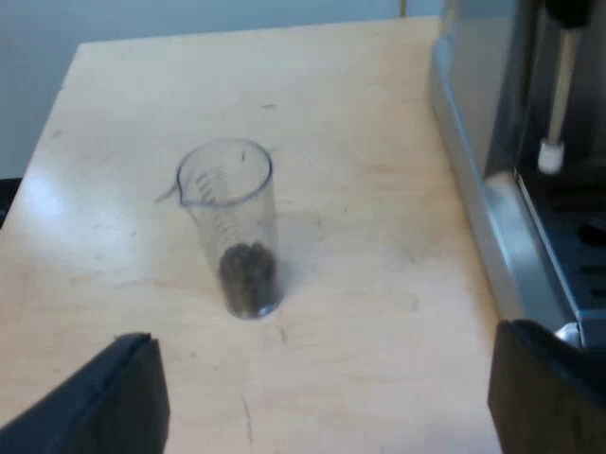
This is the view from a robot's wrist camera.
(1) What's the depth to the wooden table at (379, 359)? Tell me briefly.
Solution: 35.2cm from the camera.
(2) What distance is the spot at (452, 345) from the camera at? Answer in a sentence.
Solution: I'd estimate 35.6cm.
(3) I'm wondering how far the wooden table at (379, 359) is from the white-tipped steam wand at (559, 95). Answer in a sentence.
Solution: It's about 18.1cm.
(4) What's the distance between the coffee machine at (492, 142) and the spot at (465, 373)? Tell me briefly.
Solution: Straight line: 14.2cm.
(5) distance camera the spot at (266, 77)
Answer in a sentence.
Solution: It's 56.2cm away.
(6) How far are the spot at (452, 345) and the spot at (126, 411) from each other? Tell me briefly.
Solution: Best guess: 28.5cm.
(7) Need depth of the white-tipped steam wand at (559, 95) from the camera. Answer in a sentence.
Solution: It's roughly 30.7cm from the lens.
